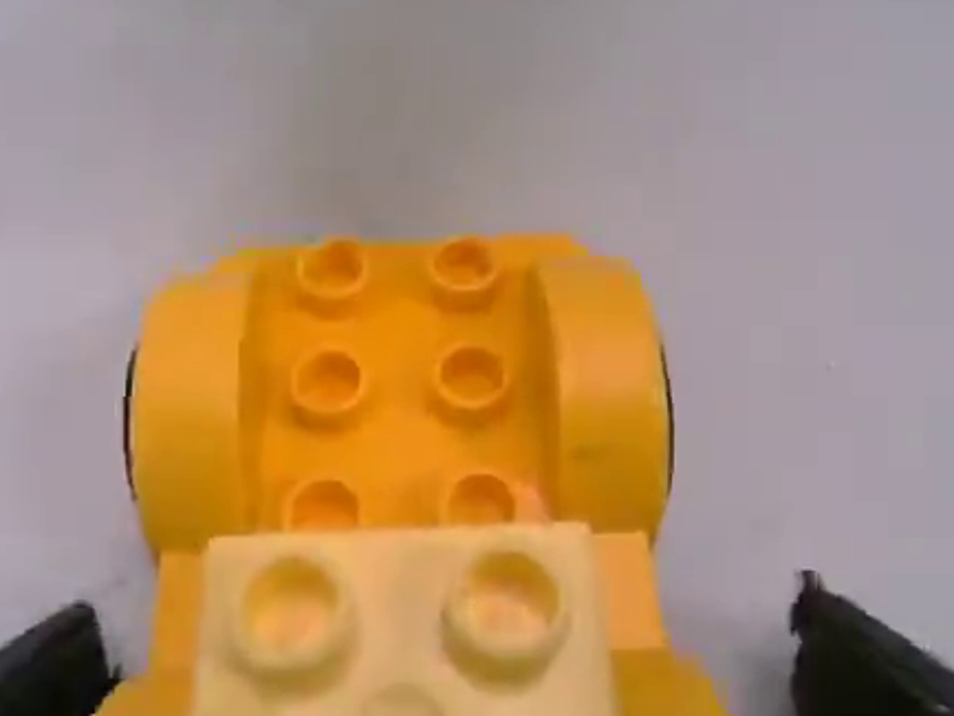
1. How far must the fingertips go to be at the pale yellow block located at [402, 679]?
32 mm from the fingertips.
